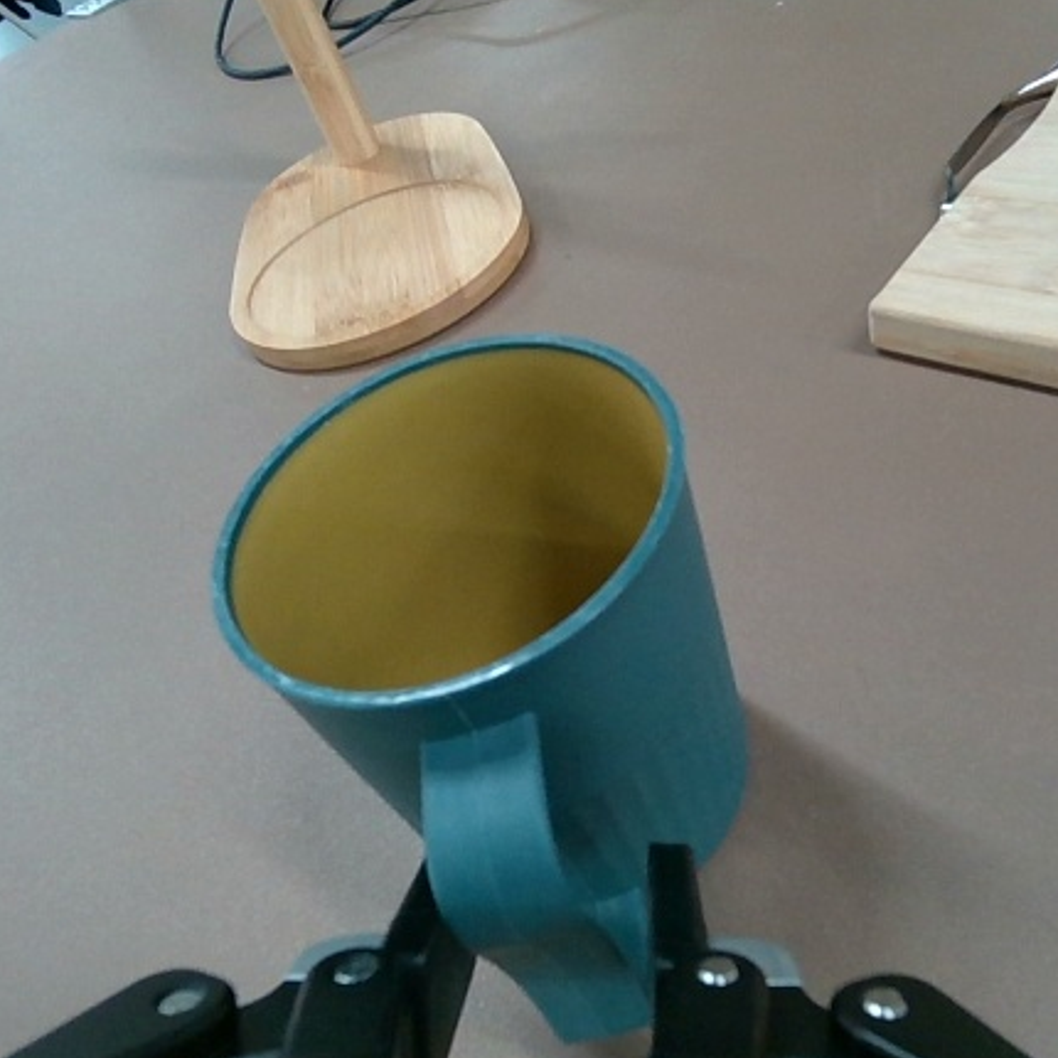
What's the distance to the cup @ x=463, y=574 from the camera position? About 20.8 centimetres from the camera.
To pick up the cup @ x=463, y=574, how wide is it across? 6.7 centimetres or so.
